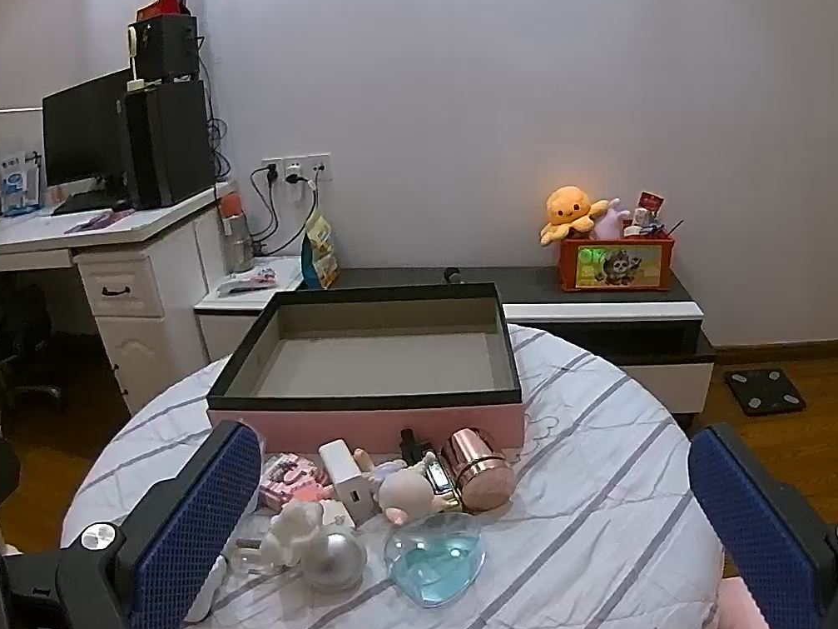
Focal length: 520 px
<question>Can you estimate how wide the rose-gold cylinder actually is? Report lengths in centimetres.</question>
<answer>4.0 centimetres</answer>
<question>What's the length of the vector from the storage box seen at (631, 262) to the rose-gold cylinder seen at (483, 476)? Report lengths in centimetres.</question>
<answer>118.5 centimetres</answer>
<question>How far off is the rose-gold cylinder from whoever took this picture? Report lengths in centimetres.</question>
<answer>35.2 centimetres</answer>
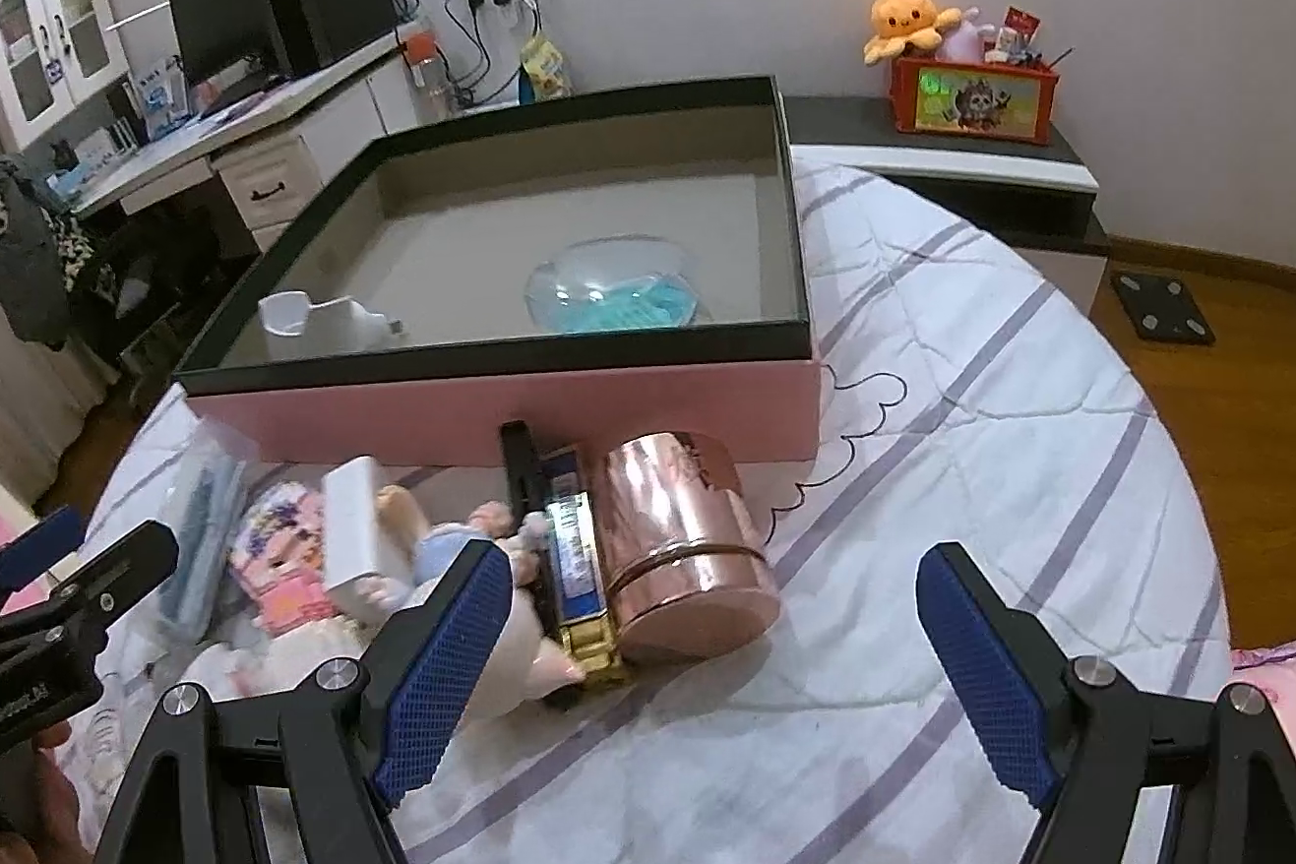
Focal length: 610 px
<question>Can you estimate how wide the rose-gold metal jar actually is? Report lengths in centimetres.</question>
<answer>4.0 centimetres</answer>
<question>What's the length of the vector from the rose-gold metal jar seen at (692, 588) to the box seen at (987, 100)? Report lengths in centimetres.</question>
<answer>117.5 centimetres</answer>
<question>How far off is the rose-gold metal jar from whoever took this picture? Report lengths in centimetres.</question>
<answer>13.7 centimetres</answer>
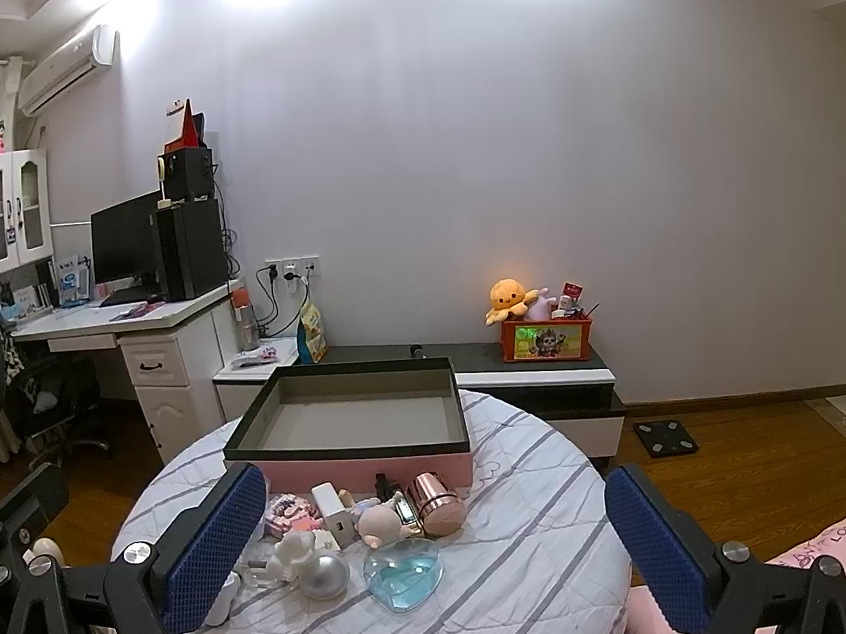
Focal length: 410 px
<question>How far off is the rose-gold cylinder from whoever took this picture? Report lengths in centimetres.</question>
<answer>35.6 centimetres</answer>
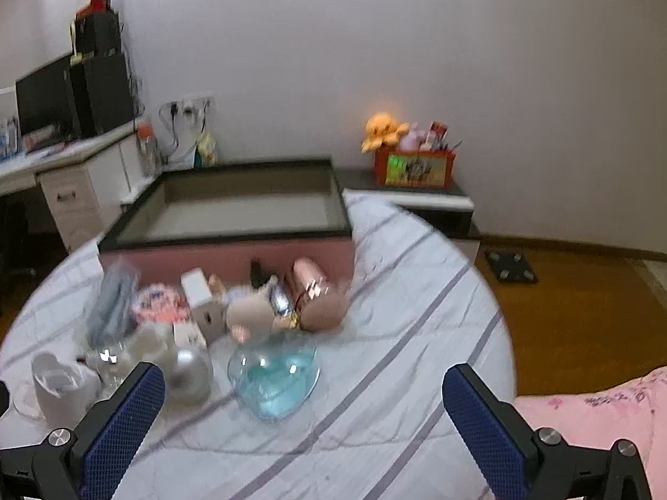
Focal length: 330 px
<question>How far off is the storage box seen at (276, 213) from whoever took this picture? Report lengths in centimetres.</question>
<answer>46.5 centimetres</answer>
